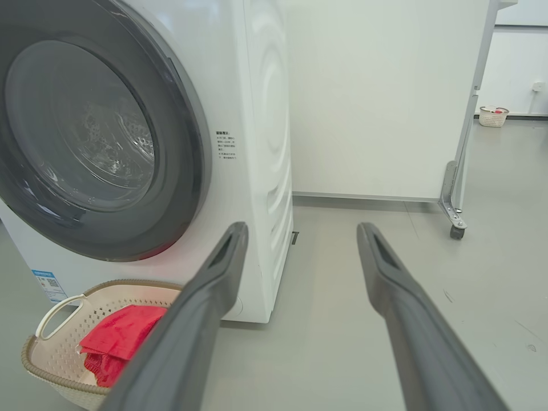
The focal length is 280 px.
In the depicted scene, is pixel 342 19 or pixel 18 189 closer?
pixel 18 189

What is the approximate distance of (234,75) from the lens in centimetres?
40.5

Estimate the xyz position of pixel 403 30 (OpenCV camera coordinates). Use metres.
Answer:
(0.376, -0.509, 0.822)

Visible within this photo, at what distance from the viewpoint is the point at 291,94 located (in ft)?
3.18

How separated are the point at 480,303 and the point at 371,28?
32.15 inches

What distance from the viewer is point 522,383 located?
0.45 meters

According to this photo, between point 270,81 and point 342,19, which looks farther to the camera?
point 342,19

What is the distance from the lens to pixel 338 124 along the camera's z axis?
3.224ft

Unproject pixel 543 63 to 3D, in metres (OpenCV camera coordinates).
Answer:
(2.598, -1.386, 2.551)

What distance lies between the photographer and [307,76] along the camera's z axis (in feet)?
3.08

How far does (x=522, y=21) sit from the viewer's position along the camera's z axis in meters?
2.48

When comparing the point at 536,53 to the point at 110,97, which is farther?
the point at 536,53

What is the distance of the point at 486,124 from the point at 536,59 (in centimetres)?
88.6

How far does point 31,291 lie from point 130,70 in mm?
786

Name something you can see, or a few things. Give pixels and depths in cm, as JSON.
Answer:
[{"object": "wall socket", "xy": [539, 85], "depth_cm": 263.0}, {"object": "distant pale hamper", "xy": [493, 116], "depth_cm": 246.5}, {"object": "black caster", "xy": [457, 232], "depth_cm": 86.9}, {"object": "white partition panel", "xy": [383, 97], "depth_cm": 91.4}]

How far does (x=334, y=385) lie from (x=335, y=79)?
0.86m

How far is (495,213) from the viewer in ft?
3.29

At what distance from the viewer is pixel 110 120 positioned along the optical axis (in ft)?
1.61
